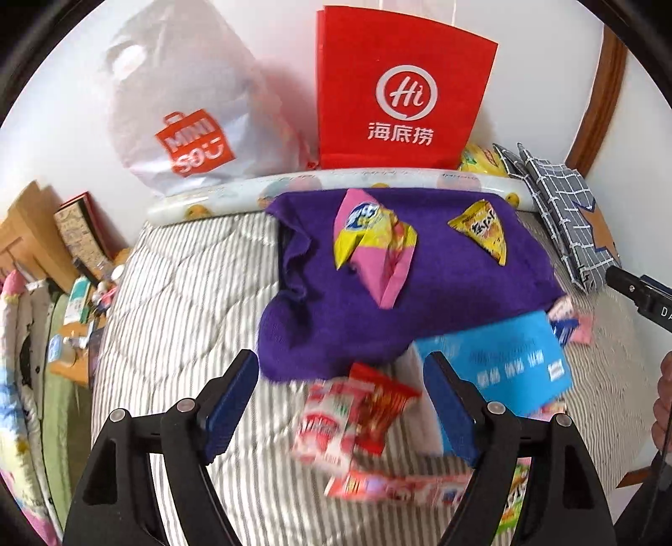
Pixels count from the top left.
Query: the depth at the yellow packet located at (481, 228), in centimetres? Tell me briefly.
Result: Roughly 29.0 centimeters.
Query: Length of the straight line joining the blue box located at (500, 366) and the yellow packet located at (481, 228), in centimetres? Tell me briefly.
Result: About 19.2 centimeters, straight-line.
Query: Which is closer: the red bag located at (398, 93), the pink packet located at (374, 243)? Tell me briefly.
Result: The pink packet, I think.
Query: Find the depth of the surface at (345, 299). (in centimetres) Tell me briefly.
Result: About 25.9 centimeters.
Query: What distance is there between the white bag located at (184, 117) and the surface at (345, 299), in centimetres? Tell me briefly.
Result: 28.6 centimeters
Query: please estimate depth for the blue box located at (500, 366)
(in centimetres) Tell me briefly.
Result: 16.6 centimeters.
